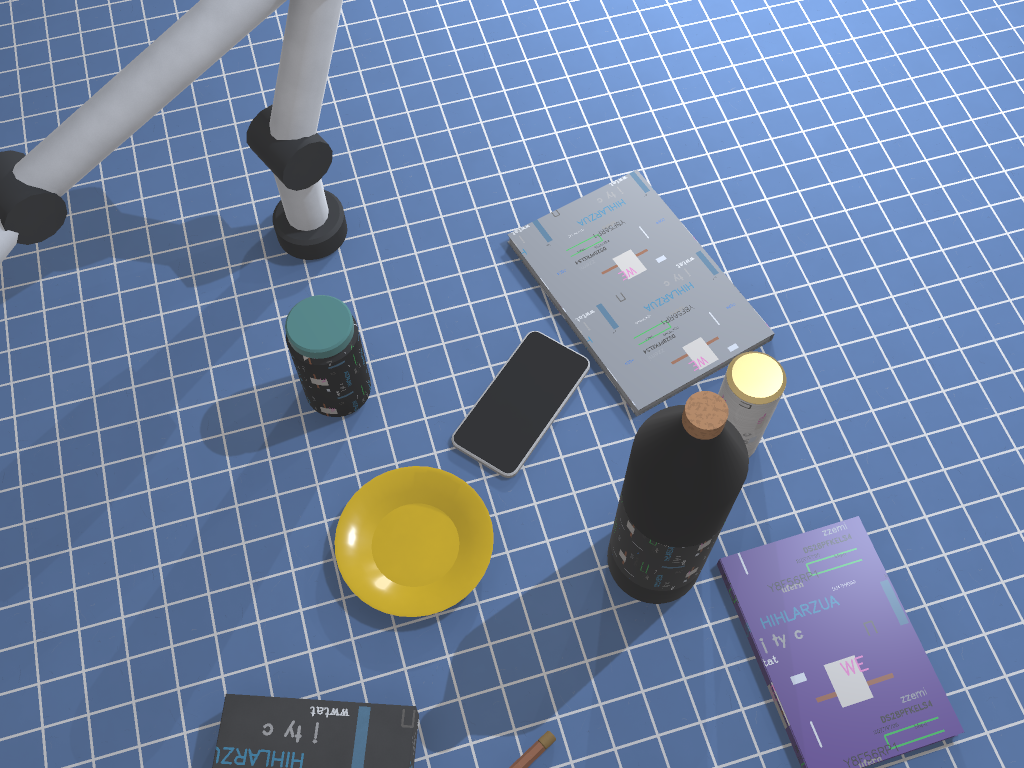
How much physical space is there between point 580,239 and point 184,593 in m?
0.541

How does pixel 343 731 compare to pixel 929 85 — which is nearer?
pixel 343 731

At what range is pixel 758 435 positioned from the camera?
1.021 m

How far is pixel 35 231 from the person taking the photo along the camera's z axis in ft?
3.244

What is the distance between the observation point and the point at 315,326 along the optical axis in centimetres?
98.7

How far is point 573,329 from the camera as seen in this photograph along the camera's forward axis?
3.740 ft

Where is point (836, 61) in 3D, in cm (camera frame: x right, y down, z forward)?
(39.3, -39.0, 131.8)

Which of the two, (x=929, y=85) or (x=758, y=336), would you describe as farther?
(x=929, y=85)

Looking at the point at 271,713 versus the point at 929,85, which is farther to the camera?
the point at 929,85

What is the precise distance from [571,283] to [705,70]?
0.358 m

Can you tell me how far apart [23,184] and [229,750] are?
52.3 centimetres

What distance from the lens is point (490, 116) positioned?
50.27 inches

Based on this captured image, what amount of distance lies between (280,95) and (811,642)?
69.4 cm

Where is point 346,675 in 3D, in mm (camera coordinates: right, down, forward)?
(-148, 260, 972)

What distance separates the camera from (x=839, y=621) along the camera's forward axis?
98.0 centimetres

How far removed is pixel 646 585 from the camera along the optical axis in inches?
37.90

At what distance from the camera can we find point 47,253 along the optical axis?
1185 mm
